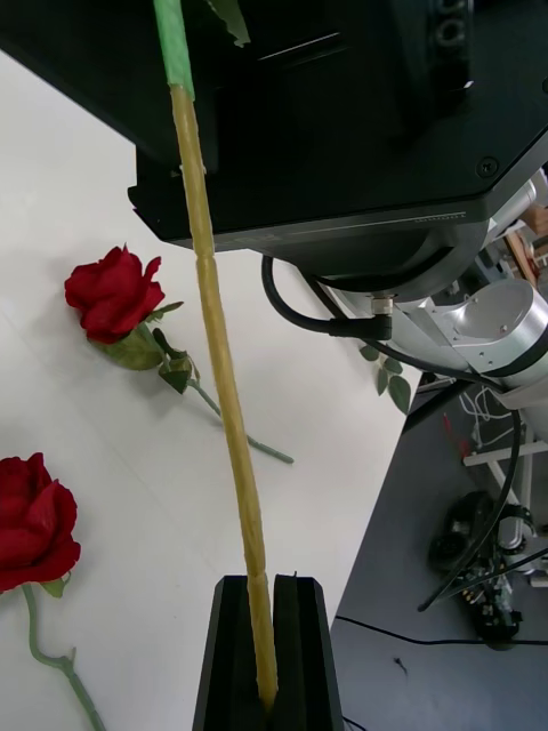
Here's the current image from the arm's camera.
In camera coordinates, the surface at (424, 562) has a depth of 207 cm.
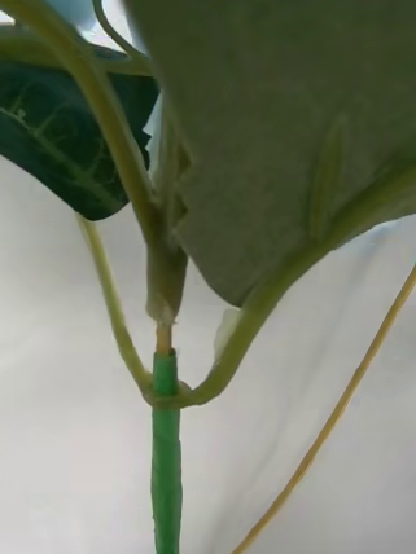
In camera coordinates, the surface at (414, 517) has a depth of 20 cm.
